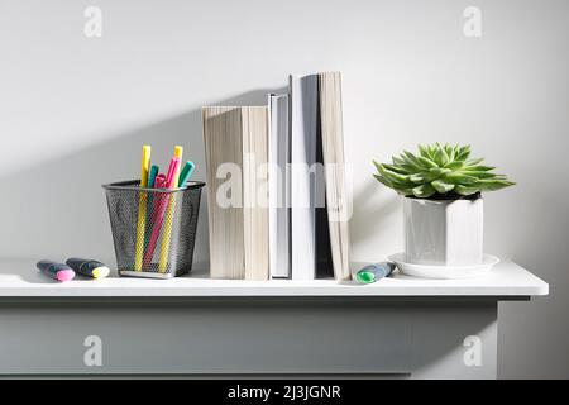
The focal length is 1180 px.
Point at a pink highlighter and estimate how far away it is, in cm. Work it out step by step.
Location: (161, 208)
Edges: (146, 267), (173, 157)
Span in the image = √((173 − 146)² + (267 − 157)²) = 113 px
Real span ≈ 12.6 cm
Depth = focal length × real span / span in the image = 1180 × 12.6 / 113 = 131.6 cm
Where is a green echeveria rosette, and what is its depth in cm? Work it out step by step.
Location: (439, 174)
Edges: (377, 170), (513, 182)
Span in the image = √((513 − 377)² + (182 − 170)²) = 137 px
Real span ≈ 15.2 cm
Depth = focal length × real span / span in the image = 1180 × 15.2 / 137 = 130.9 cm
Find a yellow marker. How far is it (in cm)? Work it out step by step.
Location: (142, 208)
Edges: (138, 270), (147, 146)
Span in the image = √((147 − 138)² + (270 − 146)²) = 124 px
Real span ≈ 13.9 cm
Depth = focal length × real span / span in the image = 1180 × 13.9 / 124 = 132.3 cm
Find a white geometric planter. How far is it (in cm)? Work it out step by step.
Location: (443, 232)
Edges: (405, 228), (482, 236)
Span in the image = √((482 − 405)² + (236 − 228)²) = 77 px
Real span ≈ 8.5 cm
Depth = focal length × real span / span in the image = 1180 × 8.5 / 77 = 130.3 cm
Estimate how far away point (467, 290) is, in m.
1.25
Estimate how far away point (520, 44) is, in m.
1.40
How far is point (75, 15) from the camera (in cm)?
140.7
